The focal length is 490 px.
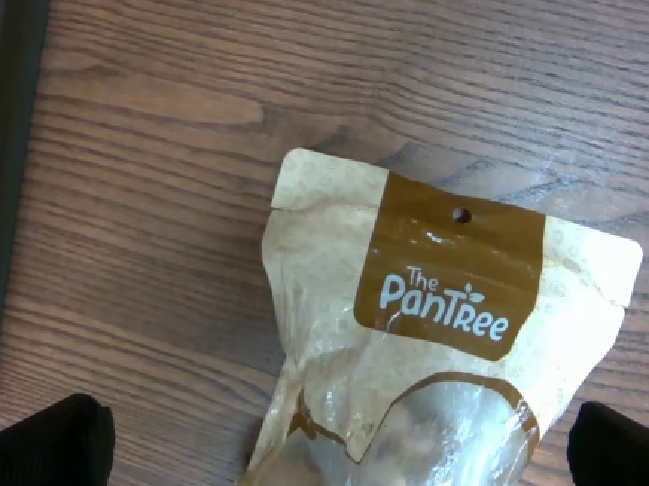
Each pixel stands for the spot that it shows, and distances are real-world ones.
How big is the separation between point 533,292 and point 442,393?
5.4 centimetres

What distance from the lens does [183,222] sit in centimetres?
23.3

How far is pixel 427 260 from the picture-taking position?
7.31 inches

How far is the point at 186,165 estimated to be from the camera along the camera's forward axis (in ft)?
0.75

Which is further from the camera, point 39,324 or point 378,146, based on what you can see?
point 39,324

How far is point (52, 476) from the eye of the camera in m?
0.08

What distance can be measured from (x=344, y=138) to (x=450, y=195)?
0.05 m

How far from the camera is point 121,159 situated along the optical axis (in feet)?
0.77

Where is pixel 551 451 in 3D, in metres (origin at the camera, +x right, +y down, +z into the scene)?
(0.104, 0.095, 0.215)

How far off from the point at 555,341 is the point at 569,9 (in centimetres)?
13.7

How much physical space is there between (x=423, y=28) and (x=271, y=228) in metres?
0.11

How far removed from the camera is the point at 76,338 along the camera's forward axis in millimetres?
248

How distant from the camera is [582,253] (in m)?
0.20

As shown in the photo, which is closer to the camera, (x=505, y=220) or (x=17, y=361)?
(x=505, y=220)

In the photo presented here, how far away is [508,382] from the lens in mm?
196

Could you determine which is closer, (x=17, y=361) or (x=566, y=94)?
(x=566, y=94)

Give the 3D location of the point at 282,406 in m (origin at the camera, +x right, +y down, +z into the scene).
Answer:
(-0.020, 0.078, 0.228)

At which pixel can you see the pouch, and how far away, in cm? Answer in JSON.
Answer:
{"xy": [454, 327], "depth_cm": 18.3}
